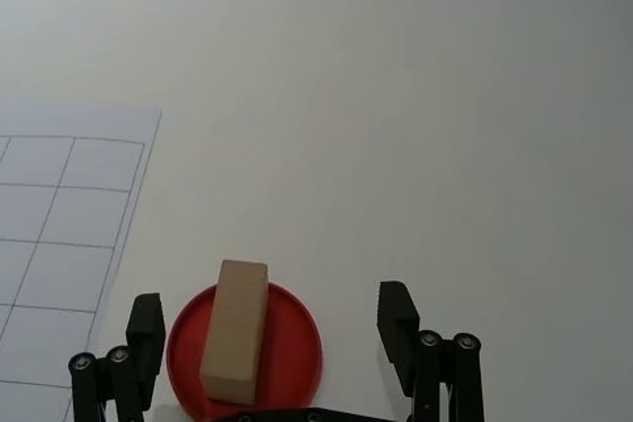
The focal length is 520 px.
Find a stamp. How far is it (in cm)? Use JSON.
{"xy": [235, 329], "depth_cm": 19.6}
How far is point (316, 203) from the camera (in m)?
0.28
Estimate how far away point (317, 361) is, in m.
0.21
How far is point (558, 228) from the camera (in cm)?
27.2
